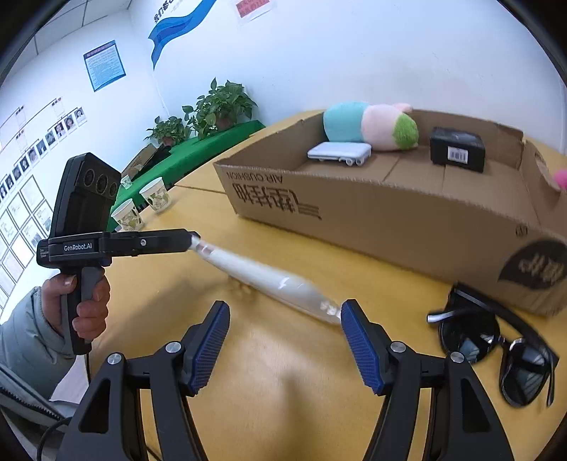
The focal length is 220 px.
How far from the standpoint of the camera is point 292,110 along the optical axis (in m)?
0.996

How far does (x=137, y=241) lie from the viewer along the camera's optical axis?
0.447 feet

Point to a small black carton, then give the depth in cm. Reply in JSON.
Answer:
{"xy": [457, 151], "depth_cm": 23.8}

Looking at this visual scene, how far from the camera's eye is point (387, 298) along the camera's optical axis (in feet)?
0.537

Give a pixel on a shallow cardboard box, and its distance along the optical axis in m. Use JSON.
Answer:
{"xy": [390, 213], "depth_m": 0.150}

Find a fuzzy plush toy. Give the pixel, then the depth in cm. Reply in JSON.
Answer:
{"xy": [369, 124], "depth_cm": 31.1}

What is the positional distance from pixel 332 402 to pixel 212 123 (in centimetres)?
131.6

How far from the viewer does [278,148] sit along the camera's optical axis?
32.9 centimetres

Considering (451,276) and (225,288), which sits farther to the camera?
(225,288)

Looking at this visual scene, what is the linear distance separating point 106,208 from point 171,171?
3.039 ft

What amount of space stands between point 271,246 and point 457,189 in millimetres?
262

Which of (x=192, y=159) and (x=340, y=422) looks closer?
(x=340, y=422)

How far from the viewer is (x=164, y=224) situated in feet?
1.354

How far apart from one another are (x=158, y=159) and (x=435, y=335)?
1.623 m

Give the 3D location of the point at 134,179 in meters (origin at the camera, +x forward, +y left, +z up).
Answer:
(1.122, 0.966, 0.454)

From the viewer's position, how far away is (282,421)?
0.118 meters

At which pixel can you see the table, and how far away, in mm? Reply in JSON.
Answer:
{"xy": [284, 376], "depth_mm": 144}

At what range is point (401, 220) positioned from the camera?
0.483 feet

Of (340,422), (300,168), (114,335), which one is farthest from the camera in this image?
(300,168)

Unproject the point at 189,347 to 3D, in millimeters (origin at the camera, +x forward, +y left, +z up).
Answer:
(75, 38, -39)

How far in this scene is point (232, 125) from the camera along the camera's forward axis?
1.139 m
